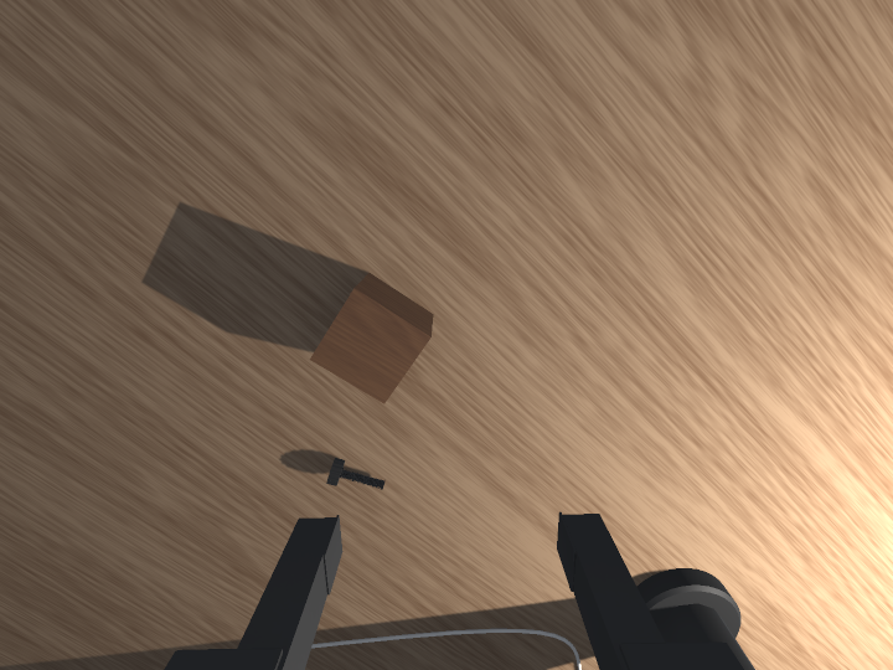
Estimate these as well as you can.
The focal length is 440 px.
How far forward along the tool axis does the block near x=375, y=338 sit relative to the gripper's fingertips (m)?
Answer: 0.138 meters
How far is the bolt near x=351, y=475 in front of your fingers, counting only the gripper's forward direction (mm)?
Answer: 180 millimeters
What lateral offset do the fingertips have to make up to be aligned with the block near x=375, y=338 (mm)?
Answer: 41 millimeters to the left
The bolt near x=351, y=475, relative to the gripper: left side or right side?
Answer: left
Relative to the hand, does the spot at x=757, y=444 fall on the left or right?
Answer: right
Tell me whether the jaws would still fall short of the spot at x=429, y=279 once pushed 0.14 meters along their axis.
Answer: yes
